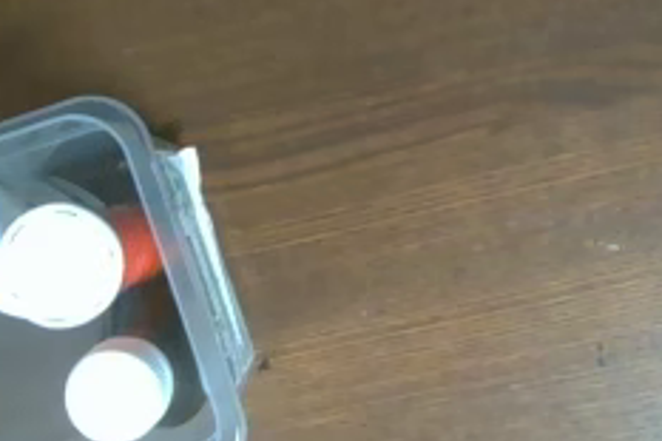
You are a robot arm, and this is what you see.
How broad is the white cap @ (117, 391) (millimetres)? about 33mm
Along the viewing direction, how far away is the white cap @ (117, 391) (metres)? about 0.280m
